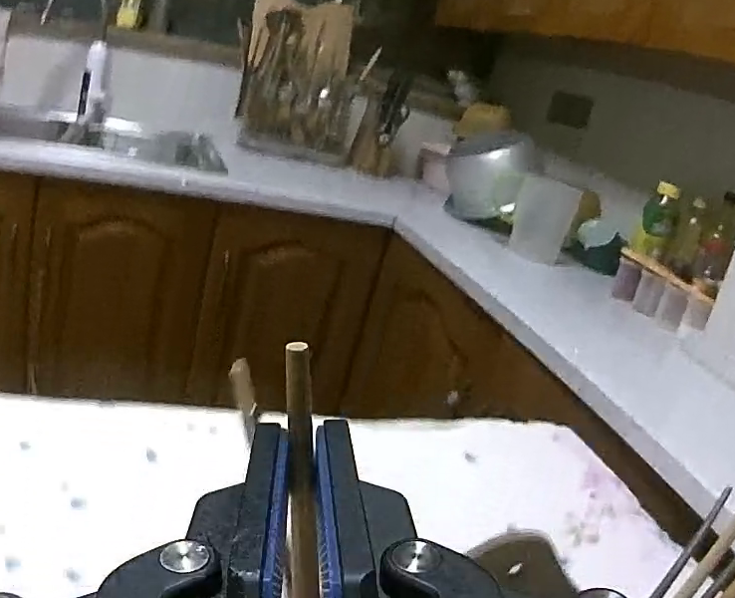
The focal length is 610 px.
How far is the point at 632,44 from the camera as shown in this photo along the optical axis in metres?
1.01

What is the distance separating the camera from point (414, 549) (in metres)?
0.08

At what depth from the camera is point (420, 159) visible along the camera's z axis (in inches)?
69.02

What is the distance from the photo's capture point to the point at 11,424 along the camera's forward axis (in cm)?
40.5

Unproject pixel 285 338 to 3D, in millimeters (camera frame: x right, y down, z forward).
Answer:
(-174, 84, 1302)

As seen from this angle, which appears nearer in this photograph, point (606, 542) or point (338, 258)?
point (606, 542)

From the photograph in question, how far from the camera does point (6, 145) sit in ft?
3.30

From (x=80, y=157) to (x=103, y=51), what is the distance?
43.1cm

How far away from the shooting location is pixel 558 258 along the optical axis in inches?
50.96

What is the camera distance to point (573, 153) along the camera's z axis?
1.56 m

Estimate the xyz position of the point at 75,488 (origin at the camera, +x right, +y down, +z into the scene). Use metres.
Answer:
(-0.196, 0.132, 0.373)

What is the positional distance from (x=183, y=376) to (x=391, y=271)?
0.49m

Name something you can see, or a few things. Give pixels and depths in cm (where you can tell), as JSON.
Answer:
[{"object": "wooden stick", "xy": [300, 417], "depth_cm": 11.8}, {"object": "sink", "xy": [125, 138]}, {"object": "kitchen counter", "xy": [325, 192], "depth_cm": 128.5}]

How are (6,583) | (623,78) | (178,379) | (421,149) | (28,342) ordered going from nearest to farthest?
(6,583) < (28,342) < (178,379) < (623,78) < (421,149)

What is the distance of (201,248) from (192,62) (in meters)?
0.64

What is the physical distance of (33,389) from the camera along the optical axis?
3.793 ft

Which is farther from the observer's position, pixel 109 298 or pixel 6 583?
pixel 109 298

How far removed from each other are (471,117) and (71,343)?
1176mm
